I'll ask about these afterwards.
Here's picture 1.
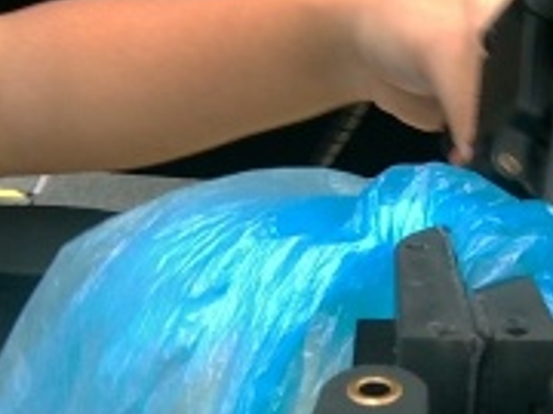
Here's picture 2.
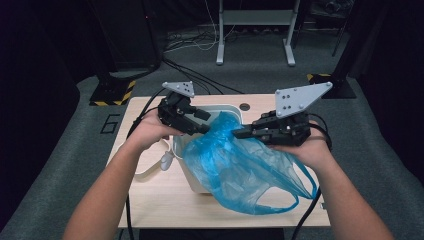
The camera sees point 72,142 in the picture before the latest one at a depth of 15.5 inches.
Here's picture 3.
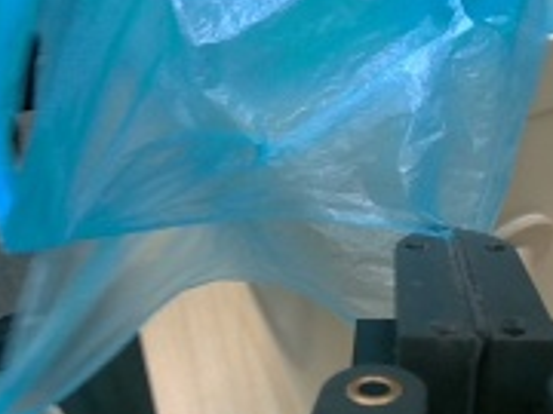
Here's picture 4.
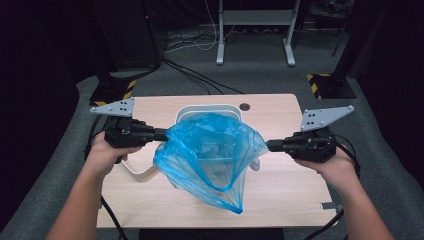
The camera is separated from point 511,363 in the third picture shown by 3.0 inches.
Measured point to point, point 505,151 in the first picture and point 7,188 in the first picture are 66.7 inches apart.
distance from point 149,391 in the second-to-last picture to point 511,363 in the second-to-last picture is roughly 17.8 inches
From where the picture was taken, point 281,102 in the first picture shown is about 12.9 inches away.
